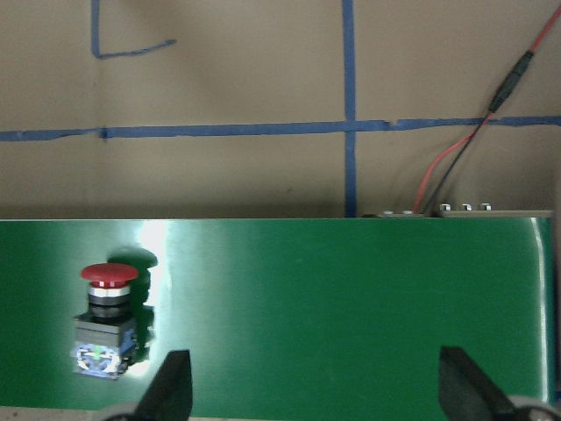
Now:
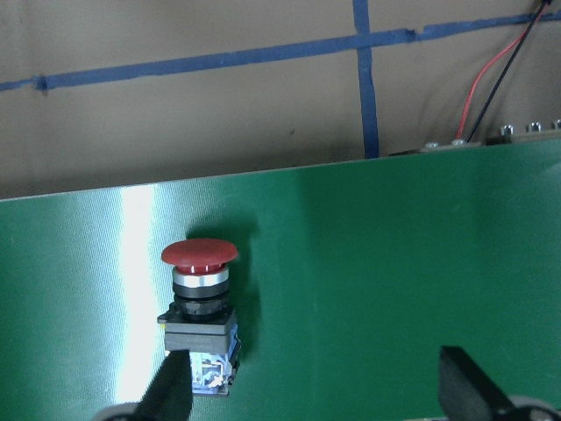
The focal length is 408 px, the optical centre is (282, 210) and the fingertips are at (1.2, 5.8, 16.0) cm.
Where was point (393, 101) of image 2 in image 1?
[369, 173]
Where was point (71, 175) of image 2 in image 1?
[115, 205]
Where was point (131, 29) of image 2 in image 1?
[175, 100]
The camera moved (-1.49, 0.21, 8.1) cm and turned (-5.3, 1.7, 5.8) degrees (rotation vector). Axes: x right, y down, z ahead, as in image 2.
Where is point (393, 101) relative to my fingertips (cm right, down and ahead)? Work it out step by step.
In image 1: (369, 173)
Lens distortion: small
With the camera's turn undone = (369, 173) rotated by (5.3, -1.7, -5.8) degrees = (351, 127)
Disparity in x = 351 - 393 = -42 px
Pixels from centre = 351 - 282 = 69 px
Depth = (focal length * move right - pixels from centre * move ahead) / disparity = (408 * (-1.49) - 69 * 8.1) / (-42) = (-607.92 - 558.9) / (-42) = -1166.82 / (-42) = 27.8 cm
Right of the camera = (x - centre x) * depth / focal length = (393 - 282) * 27.8 / 408 = 7.6 cm
Down from the camera = (y - centre y) * depth / focal length = (101 - 210) * 27.8 / 408 = -7.4 cm
From the fingertips = (right, down, depth) - fingertips = (7.6, -7.4, 27.8) - (1.2, 5.8, 16.0) = (6.4, -13.2, 11.8) cm
Between the fingers? no
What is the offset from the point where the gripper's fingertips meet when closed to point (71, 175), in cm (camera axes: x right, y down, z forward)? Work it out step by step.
In image 1: (115, 205)
Lens distortion: small
With the camera's turn undone = (115, 205) rotated by (5.3, -1.7, -5.8) degrees = (99, 185)
Disparity in x = 99 - 71 = 28 px
Pixels from centre = 99 - 282 = -183 px
Depth = (focal length * move right - pixels from centre * move ahead) / disparity = (408 * (-1.49) - (-183) * 8.1) / 28 = (-607.92 - (-1482.3)) / 28 = 874.38 / 28 = 31.2 cm
Right of the camera = (x - centre x) * depth / focal length = (71 - 282) * 31.2 / 408 = -16.1 cm
Down from the camera = (y - centre y) * depth / focal length = (175 - 210) * 31.2 / 408 = -2.7 cm
From the fingertips = (right, down, depth) - fingertips = (-16.1, -2.7, 31.2) - (1.2, 5.8, 16.0) = (-17.3, -8.5, 15.2) cm
Between the fingers? no
